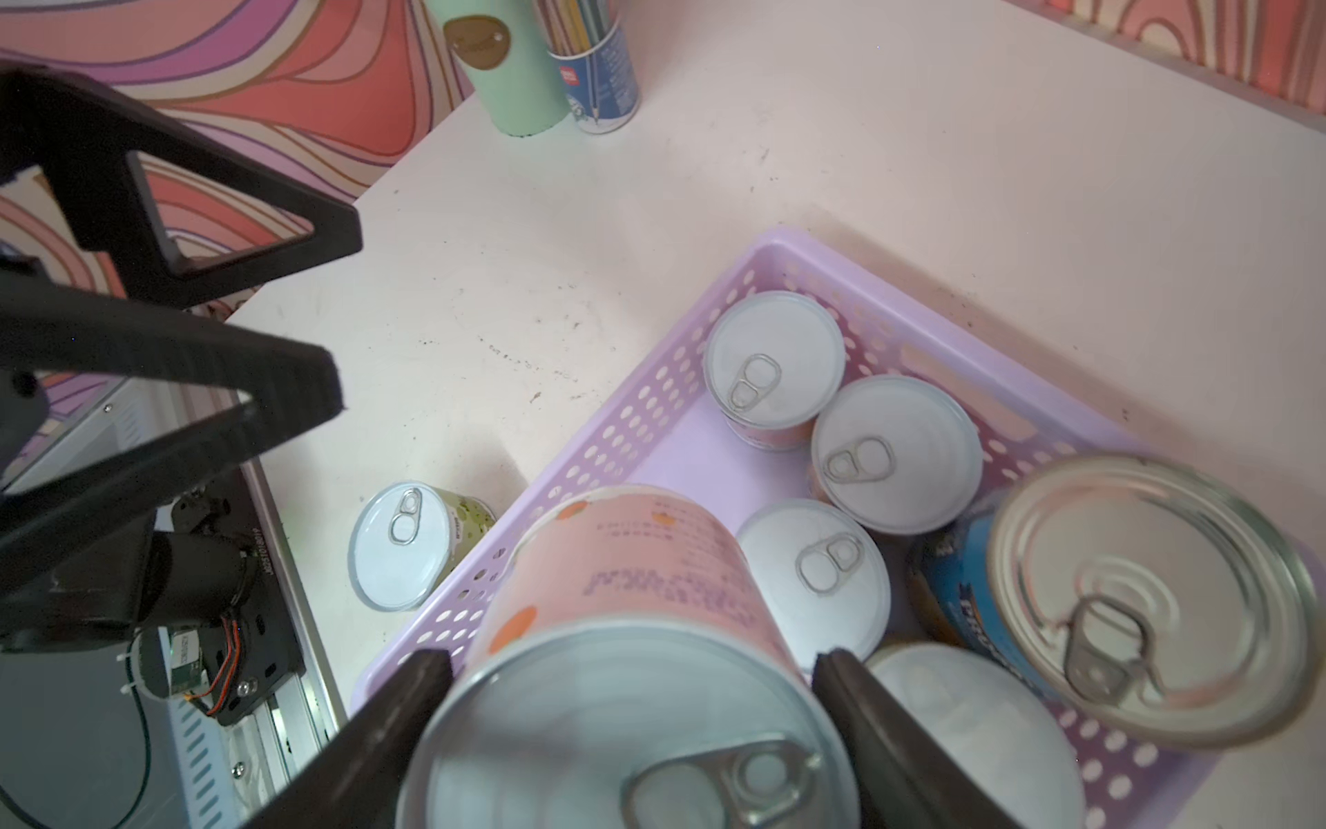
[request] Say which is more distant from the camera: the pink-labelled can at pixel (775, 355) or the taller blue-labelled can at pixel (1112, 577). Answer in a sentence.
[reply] The pink-labelled can lies farther out.
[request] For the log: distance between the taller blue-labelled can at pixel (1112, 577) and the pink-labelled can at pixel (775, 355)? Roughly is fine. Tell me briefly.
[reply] Close to 6 in.
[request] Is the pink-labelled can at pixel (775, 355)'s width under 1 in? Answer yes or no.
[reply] No
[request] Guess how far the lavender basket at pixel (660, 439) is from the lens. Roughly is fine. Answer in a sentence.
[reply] I'd estimate 13 in.
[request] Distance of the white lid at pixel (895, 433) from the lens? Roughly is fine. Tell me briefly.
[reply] Maybe 9 in.
